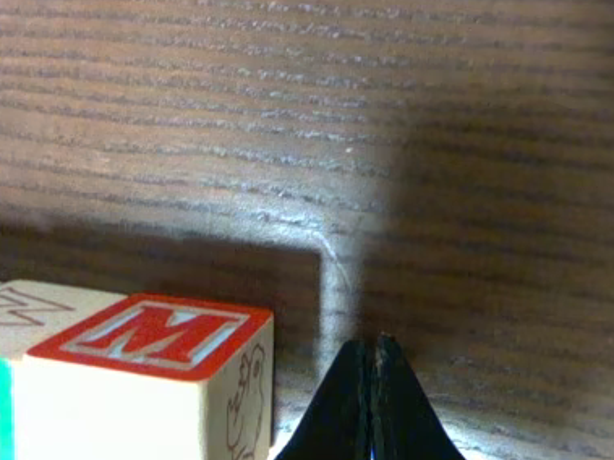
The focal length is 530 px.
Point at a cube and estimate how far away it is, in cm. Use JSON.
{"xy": [146, 384], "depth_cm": 7.4}
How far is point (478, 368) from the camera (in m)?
0.09
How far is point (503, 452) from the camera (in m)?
0.10
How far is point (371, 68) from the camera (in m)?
0.09
